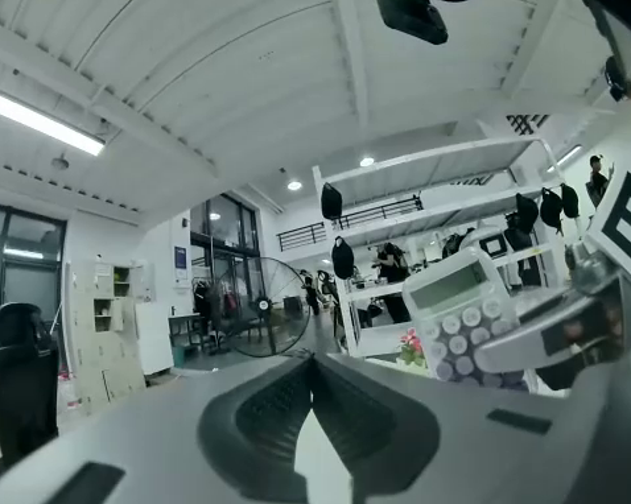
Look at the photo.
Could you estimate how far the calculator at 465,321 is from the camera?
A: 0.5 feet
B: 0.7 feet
A
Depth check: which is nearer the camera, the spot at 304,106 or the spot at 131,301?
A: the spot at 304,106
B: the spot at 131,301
A
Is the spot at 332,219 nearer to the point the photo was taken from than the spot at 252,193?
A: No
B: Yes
B
